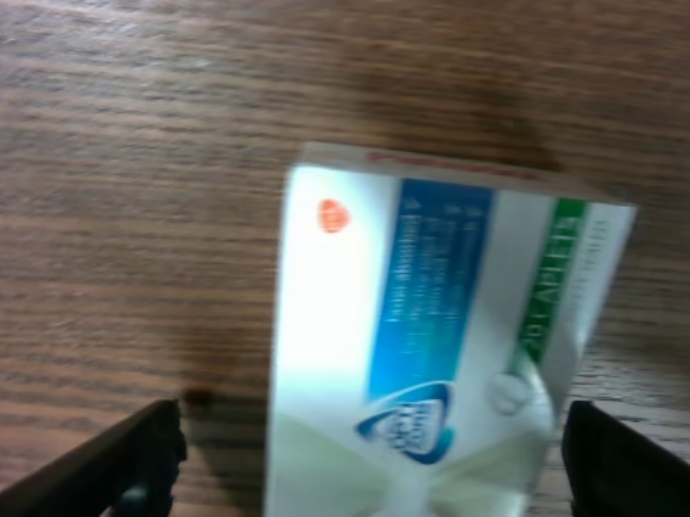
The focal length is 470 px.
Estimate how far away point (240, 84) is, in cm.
7.9
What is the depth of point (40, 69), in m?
0.076
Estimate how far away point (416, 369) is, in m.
0.075
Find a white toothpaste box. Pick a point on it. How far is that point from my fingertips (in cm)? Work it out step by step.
Where the fingertips would meet: at (371, 424), depth ≈ 9.5 cm
White toothpaste box: at (450, 253), depth ≈ 6.8 cm
Ahead = object depth - fingertip depth = 6.8 - 9.5 = -2.7 cm
Right of the fingertips ≈ 1.2 cm
Down from the fingertips ≈ -3.5 cm
Straight-line distance = √(ahead² + right² + down²) = √((-2.7)² + 1.2² + (-3.5)²) = 4.6 cm
